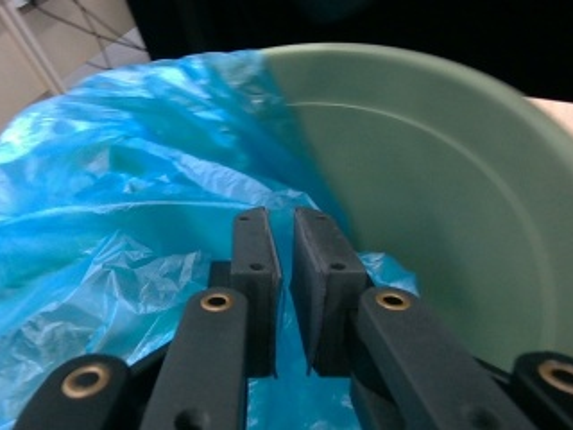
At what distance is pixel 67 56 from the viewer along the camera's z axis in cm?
136.8

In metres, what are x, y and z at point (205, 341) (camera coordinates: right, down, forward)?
(-0.013, 0.020, 0.060)

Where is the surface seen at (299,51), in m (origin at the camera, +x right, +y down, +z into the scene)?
(0.007, -0.085, 0.204)

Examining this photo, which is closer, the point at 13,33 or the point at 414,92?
the point at 414,92

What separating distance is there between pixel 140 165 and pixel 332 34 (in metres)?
1.153

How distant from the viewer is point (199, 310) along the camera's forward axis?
6.8 centimetres

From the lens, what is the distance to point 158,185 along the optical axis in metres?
0.154

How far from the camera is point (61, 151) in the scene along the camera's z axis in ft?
0.474

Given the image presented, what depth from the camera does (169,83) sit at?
0.181 metres

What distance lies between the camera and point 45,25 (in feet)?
4.170

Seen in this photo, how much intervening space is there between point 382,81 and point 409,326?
0.158 metres

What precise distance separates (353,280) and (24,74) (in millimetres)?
1609

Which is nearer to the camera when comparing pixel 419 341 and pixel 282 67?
pixel 419 341

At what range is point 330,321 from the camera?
80 millimetres

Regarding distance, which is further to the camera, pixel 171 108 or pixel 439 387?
pixel 171 108

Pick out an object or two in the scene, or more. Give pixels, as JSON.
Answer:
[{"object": "bare inner bucket wall", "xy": [452, 196]}]

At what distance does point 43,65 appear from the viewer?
1305 mm

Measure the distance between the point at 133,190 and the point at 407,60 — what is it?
5.41 inches
